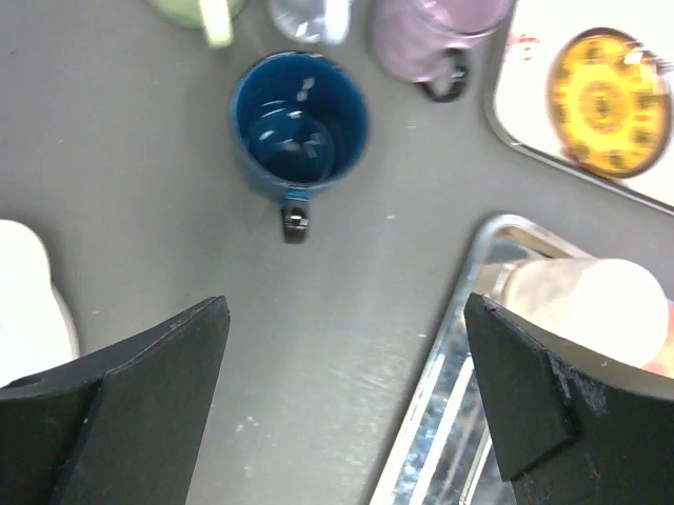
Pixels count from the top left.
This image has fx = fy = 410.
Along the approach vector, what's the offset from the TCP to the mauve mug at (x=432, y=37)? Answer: 23.4 centimetres
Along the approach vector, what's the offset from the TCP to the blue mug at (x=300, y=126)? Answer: 21.6 centimetres
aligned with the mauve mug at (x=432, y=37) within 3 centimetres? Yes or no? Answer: no
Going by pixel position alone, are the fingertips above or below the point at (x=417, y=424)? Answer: above
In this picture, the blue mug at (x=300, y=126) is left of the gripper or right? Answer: left
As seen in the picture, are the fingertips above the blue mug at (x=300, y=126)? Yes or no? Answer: no
